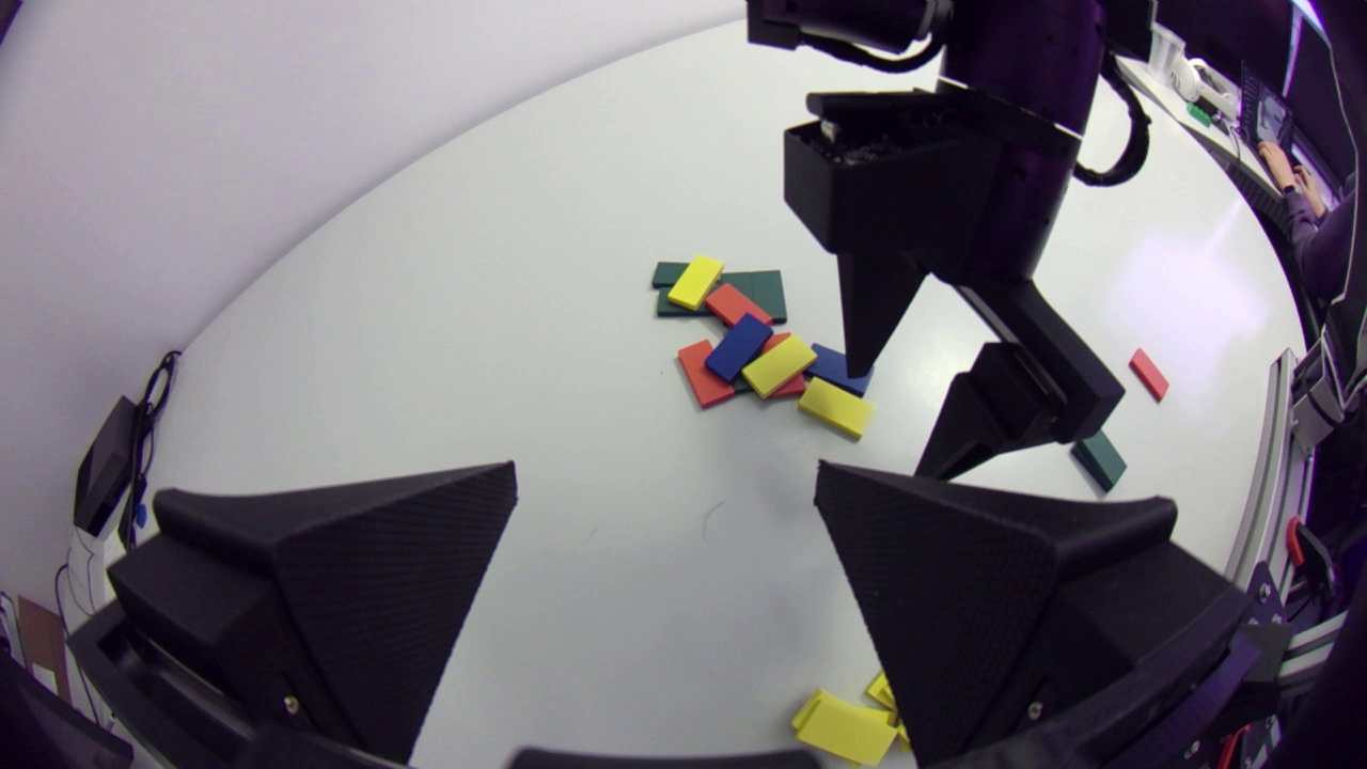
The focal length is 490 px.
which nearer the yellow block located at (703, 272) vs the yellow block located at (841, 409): the yellow block located at (841, 409)
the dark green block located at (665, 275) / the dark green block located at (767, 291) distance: 7 cm
